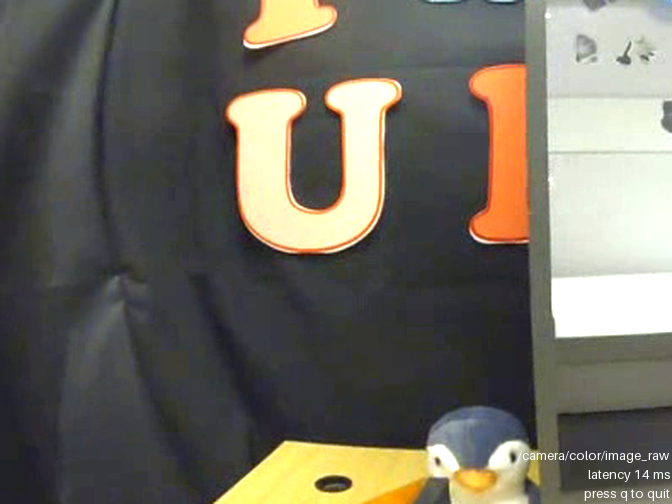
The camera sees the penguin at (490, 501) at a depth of 47.7 centimetres.
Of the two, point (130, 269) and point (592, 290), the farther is point (130, 269).
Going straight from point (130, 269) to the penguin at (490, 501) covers 81.7 centimetres.
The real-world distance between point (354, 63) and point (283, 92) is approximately 14.0 centimetres.
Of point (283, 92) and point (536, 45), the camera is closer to point (536, 45).
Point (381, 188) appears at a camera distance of 89.3 centimetres.
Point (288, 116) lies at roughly 94.9 centimetres from the camera.
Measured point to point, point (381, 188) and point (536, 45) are 55.4 centimetres apart.
